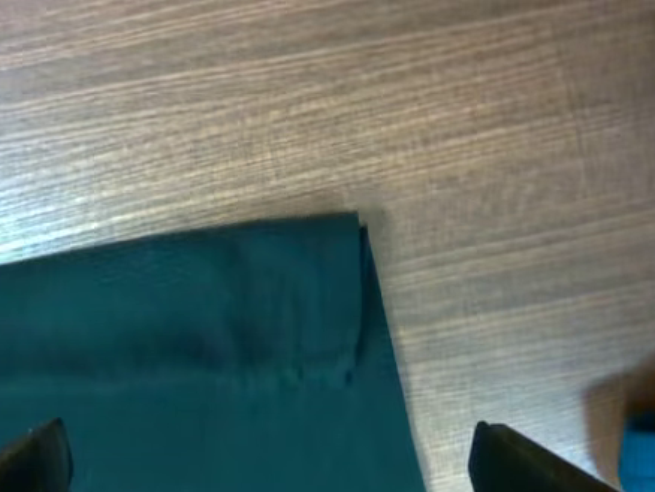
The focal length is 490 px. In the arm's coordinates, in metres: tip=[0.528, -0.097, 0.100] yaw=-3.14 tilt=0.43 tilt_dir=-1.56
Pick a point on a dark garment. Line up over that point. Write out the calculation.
Dark garment: pixel (198, 341)
Going straight down, the gripper lands at: (282, 352)
Gap right in the picture ≈ -0.035 m
Gap up in the picture ≈ 0.004 m
Picture right, in the arm's axes = (cos(yaw), sin(yaw)) = (cos(-3.14), sin(-3.14)) = (-1.000, -0.002)
Picture up, in the arm's axes = (-sin(yaw), cos(yaw)) = (0.002, -1.000)
Move = gap right · picture right + gap up · picture up = -0.035 · (-1.000, -0.002) + 0.004 · (0.002, -1.000) = (0.035, -0.004) m
Goal = tip + move = (0.528, -0.097) + (0.035, -0.004) = (0.563, -0.101) m
Length of the move = √(0.035² + (-0.004)²) = 0.035 m
Already lined up (within 0.02 m)? 0.035 ≥ 0.02, so no
